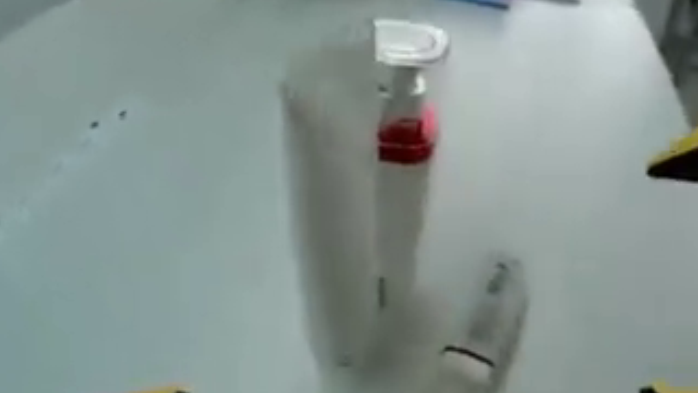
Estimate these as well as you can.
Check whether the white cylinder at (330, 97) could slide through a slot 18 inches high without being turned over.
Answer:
Yes
